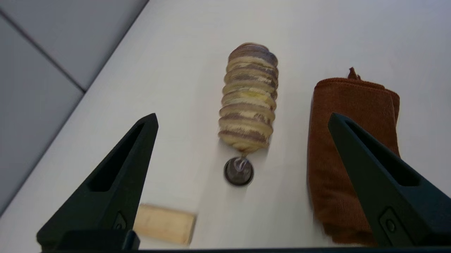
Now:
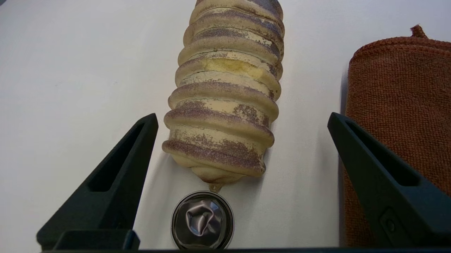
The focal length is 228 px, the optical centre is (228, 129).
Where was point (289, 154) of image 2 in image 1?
[281, 138]
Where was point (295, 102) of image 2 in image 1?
[284, 110]
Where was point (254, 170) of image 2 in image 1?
[263, 144]
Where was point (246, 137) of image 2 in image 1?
[259, 128]
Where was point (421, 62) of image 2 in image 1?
[344, 91]
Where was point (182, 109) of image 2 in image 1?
[229, 116]
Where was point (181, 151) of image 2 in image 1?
[230, 135]
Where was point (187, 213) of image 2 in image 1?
[234, 161]
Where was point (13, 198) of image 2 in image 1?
hidden
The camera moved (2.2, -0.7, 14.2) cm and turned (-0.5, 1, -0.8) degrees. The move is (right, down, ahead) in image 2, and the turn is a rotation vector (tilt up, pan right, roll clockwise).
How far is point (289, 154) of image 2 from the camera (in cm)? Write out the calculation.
Match in image 1: (281, 138)
Lens distortion: small
With the camera's turn undone = (281, 138) rotated by (0.5, -1, 0.8) degrees = (277, 137)
Shift in y = 137 - 154 = -17 px
Pixels from centre = 137 - 129 = 8 px
Depth = (focal length * move down - pixels from centre * move ahead) / shift = (228 * (-0.7) - 8 * 14.2) / (-17) = (-159.6 - 113.6) / (-17) = -273.2 / (-17) = 16.1 cm
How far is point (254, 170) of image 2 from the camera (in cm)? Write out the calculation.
Match in image 1: (263, 144)
Lens distortion: small
With the camera's turn undone = (263, 144) rotated by (0.5, -1, 0.8) degrees = (259, 142)
Shift in y = 142 - 170 = -28 px
Pixels from centre = 142 - 129 = 13 px
Depth = (focal length * move down - pixels from centre * move ahead) / shift = (228 * (-0.7) - 13 * 14.2) / (-28) = (-159.6 - 184.6) / (-28) = -344.2 / (-28) = 12.3 cm
